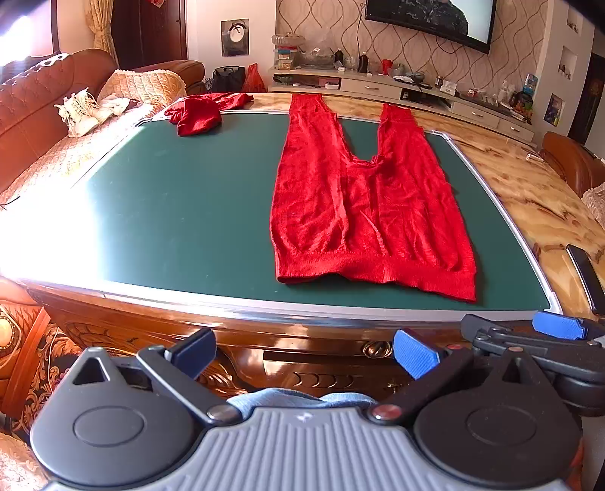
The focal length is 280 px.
Quick one: depth of pixel (128, 136)? about 57.6 centimetres
What's the depth to pixel (263, 60)? about 186.3 centimetres
How far off is pixel (495, 150) from pixel (87, 107)? about 175.1 centimetres
How far is pixel (495, 150) from me, looking through this camera? about 69.5 centimetres
depth check: pixel (251, 234) vs pixel (87, 107), which is farther pixel (87, 107)
Which one is more in the foreground, pixel (518, 168) or pixel (157, 238)? pixel (157, 238)
